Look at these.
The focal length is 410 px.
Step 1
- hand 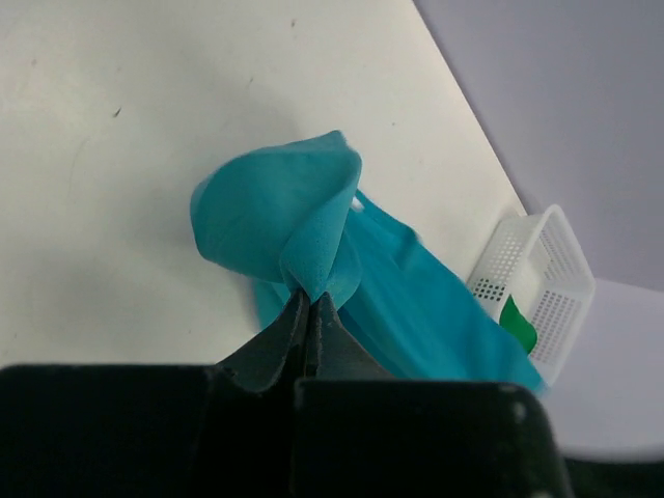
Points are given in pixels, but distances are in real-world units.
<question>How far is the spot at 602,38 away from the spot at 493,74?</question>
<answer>The distance separating the spot at 602,38 and the spot at 493,74 is roughly 6.0 inches.</answer>
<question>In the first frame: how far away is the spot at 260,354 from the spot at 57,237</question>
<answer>Going straight from the spot at 57,237 to the spot at 260,354 covers 14.6 inches.</answer>
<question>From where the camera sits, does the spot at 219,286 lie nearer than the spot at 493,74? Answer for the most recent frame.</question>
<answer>yes</answer>
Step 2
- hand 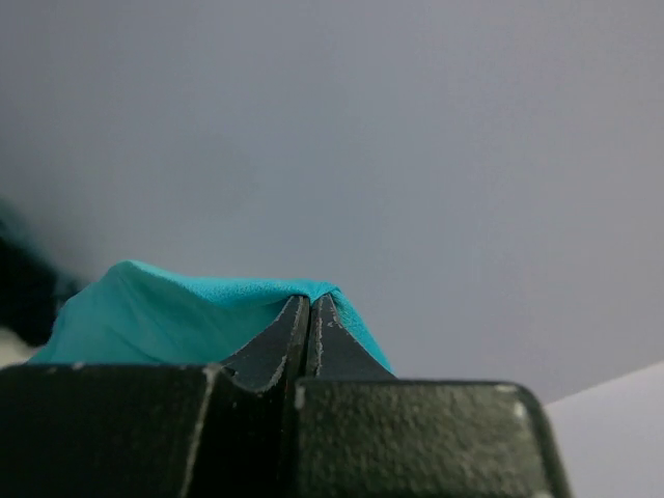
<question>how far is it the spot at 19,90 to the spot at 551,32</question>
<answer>Measured point to point, the spot at 19,90 and the spot at 551,32 are 21.8 inches apart.</answer>
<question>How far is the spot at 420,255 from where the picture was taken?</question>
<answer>The spot at 420,255 is at a depth of 23.6 inches.</answer>
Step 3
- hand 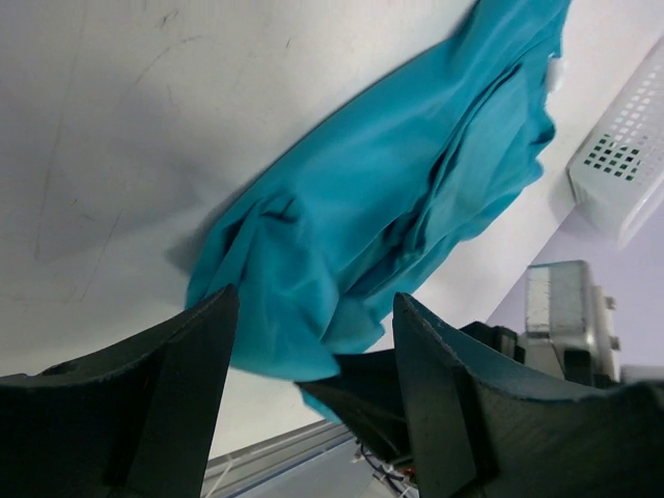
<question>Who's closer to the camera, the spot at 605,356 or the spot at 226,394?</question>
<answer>Out of the spot at 605,356 and the spot at 226,394, closest to the camera is the spot at 605,356.</answer>
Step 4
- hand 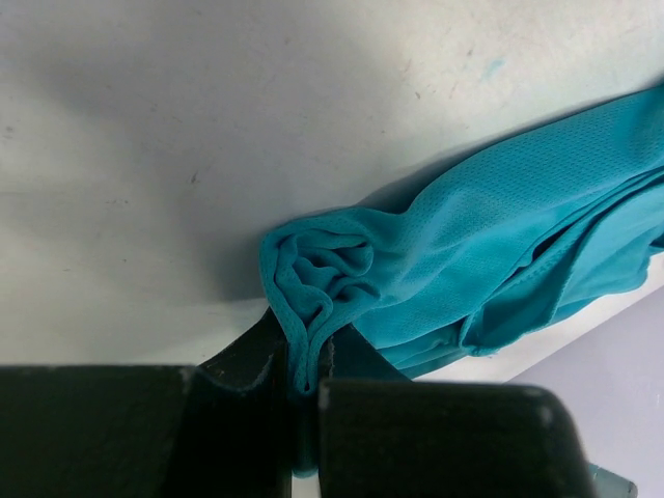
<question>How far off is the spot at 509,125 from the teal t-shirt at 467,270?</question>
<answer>Measured in 3D, the distance from the teal t-shirt at 467,270 to the spot at 509,125 is 2.4 inches.</answer>
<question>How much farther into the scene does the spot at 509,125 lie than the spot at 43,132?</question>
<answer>Seen from the camera, the spot at 509,125 lies further off than the spot at 43,132 by about 2.3 inches.</answer>
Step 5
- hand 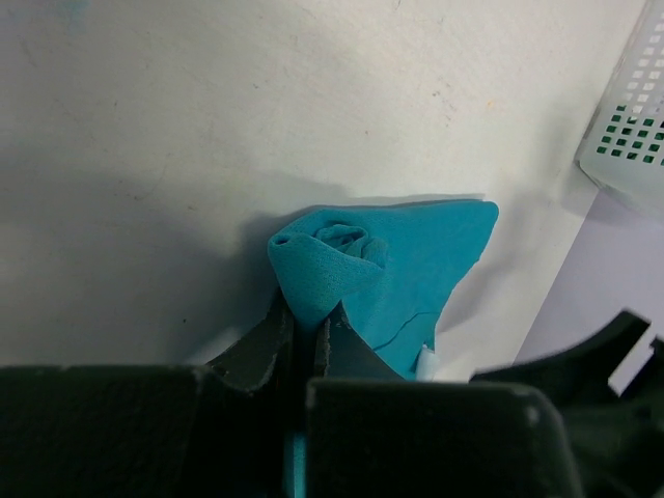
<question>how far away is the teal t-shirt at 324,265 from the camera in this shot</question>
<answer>From where the picture was taken, the teal t-shirt at 324,265 is about 5.0 inches away.</answer>
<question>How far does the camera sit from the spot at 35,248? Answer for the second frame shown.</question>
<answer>The camera sees the spot at 35,248 at a depth of 21.1 inches.</answer>
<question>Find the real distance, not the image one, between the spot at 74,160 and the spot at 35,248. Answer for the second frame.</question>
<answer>The 3D distance between the spot at 74,160 and the spot at 35,248 comes to 5.9 inches.</answer>
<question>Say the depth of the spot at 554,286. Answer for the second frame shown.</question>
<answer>Measured from the camera, the spot at 554,286 is 25.9 inches away.</answer>
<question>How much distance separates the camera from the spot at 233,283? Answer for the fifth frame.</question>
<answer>Looking through the camera, the spot at 233,283 is about 5.6 inches away.</answer>
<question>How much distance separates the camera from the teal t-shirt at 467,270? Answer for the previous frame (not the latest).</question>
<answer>The range from the camera to the teal t-shirt at 467,270 is 6.6 inches.</answer>
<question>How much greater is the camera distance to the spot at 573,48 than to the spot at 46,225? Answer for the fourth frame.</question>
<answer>The distance from the camera to the spot at 573,48 exceeds that to the spot at 46,225 by 1.0 inches.</answer>
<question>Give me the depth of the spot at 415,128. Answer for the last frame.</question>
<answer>The spot at 415,128 lies at roughly 7.3 inches from the camera.</answer>
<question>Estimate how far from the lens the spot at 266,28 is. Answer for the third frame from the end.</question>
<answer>The spot at 266,28 lies at roughly 6.1 inches from the camera.</answer>
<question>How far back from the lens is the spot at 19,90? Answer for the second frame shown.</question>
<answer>The image puts the spot at 19,90 at a depth of 16.5 inches.</answer>
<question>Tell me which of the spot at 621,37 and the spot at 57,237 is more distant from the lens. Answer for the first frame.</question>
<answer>For the spot at 621,37 versus the spot at 57,237, the deeper object is the spot at 621,37.</answer>
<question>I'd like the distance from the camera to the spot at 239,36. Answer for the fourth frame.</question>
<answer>The z-distance from the camera to the spot at 239,36 is 2.9 inches.</answer>
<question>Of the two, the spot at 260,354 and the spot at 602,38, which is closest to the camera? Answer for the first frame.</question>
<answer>Of the spot at 260,354 and the spot at 602,38, the lower depth value goes to the spot at 260,354.</answer>
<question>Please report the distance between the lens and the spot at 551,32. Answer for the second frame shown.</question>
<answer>The spot at 551,32 has a depth from the camera of 16.2 inches.</answer>
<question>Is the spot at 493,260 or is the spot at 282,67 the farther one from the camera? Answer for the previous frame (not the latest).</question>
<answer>Comparing the spot at 493,260 with the spot at 282,67, the object at greater depth is the spot at 493,260.</answer>
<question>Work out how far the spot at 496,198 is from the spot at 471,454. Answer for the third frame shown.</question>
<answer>In the real scene, the spot at 496,198 and the spot at 471,454 are separated by 12.5 inches, point to point.</answer>
